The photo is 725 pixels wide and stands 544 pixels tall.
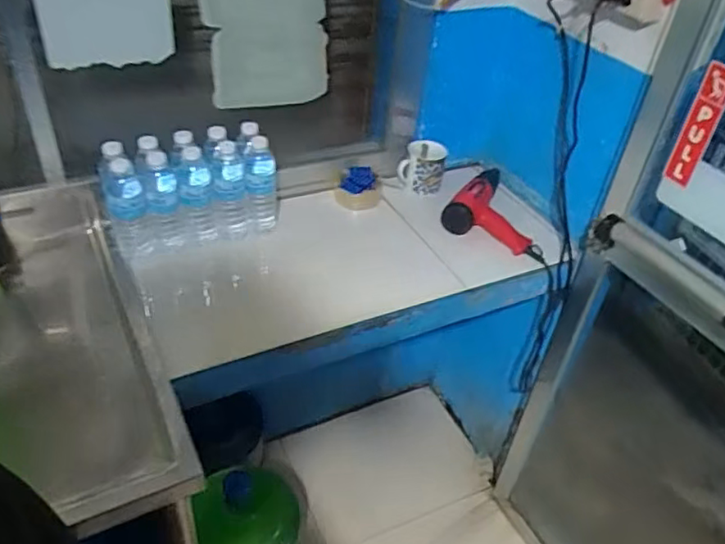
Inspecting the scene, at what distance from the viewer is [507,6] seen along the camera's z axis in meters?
1.263

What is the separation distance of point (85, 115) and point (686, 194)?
1.019m

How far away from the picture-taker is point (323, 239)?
1.359 m

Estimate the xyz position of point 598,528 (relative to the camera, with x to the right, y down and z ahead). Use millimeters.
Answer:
(722, 786, 1878)

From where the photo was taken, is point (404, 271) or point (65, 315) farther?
point (404, 271)

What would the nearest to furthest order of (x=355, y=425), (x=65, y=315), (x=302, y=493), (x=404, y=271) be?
(x=65, y=315) < (x=404, y=271) < (x=302, y=493) < (x=355, y=425)

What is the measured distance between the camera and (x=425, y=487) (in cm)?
174.2

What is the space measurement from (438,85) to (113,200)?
72.9cm

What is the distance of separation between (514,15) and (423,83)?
245 millimetres

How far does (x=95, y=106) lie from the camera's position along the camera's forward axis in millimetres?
1067

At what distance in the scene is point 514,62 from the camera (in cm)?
129.3

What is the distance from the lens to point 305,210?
4.420ft

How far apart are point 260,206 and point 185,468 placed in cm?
54.9

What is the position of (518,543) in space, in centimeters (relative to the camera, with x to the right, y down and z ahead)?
(42.0, 73.2, 165.8)

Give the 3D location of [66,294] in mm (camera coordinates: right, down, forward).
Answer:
(-530, 40, 1113)

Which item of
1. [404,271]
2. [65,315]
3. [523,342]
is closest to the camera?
[65,315]

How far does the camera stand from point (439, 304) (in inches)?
45.58

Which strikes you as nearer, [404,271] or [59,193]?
[59,193]

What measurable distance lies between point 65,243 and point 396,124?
756mm

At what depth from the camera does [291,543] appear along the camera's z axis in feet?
4.198

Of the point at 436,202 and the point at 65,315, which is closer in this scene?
the point at 65,315

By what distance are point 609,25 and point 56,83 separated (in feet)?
3.071

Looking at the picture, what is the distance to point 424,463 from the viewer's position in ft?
5.891
